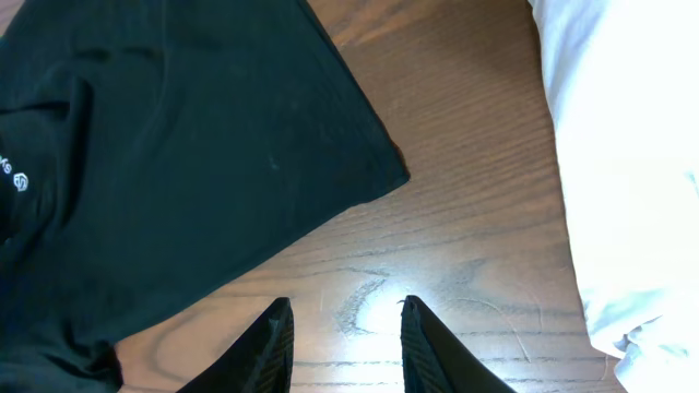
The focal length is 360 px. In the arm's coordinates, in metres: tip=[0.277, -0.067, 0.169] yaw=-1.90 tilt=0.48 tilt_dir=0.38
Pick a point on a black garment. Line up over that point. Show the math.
Black garment: at (194, 141)
Going straight down, the gripper lands at: (425, 226)
Error right in the picture ~ -0.209 m
Error up in the picture ~ 0.067 m
Picture right, in the arm's axes = (cos(yaw), sin(yaw)) = (cos(-1.90), sin(-1.90)) = (-0.323, -0.946)
Picture up, in the arm's axes = (-sin(yaw), cos(yaw)) = (0.946, -0.323)
Move = error right * picture right + error up * picture up = -0.209 * (-0.323, -0.946) + 0.067 * (0.946, -0.323) = (0.131, 0.176) m
Goal = tip + move = (0.277, -0.067) + (0.131, 0.176) = (0.408, 0.109) m
Distance to move = sqrt(0.131**2 + 0.176**2) = 0.219 m
Lined up to begin with (within 0.02 m)? 0.219 >= 0.02, so no
